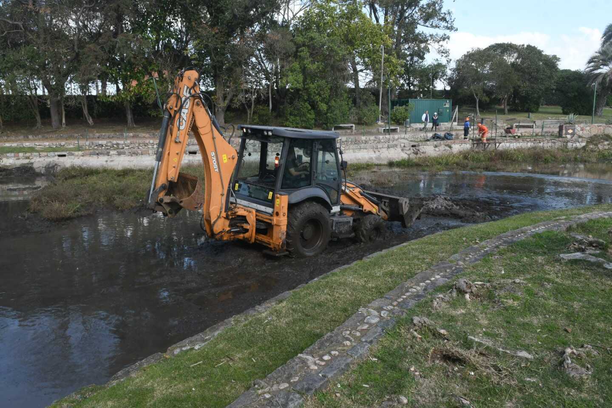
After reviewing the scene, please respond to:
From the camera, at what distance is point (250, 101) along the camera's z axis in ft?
104

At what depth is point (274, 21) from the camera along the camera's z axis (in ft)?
96.1

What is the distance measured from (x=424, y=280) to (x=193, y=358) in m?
3.30

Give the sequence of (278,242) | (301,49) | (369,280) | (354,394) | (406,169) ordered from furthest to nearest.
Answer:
(301,49) > (406,169) > (278,242) > (369,280) > (354,394)

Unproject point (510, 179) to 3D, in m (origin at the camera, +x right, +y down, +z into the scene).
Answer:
(8.81, -1.05, 20.25)

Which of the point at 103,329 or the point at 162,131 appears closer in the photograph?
the point at 103,329

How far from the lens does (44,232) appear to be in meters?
10.8

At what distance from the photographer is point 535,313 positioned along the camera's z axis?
5312mm

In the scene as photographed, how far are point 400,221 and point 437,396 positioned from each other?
7.69 metres

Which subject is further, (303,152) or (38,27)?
(38,27)

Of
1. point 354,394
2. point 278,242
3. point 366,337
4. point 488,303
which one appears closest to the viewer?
point 354,394

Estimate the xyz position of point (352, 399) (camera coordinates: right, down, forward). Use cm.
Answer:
(37, 159, 381)

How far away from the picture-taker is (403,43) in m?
38.6

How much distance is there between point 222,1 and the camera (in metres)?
25.7

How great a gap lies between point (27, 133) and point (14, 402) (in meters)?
25.5

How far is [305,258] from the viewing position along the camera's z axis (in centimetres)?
893

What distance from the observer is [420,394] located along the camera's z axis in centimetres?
388

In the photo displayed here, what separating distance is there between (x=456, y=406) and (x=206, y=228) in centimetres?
551

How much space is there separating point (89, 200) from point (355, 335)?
36.0ft

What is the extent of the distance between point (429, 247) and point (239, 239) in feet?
12.0

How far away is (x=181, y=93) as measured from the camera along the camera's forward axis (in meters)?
7.72

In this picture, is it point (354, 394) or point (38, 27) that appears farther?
point (38, 27)

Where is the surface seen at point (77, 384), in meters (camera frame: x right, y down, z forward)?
(-2.43, 1.93, 5.00)
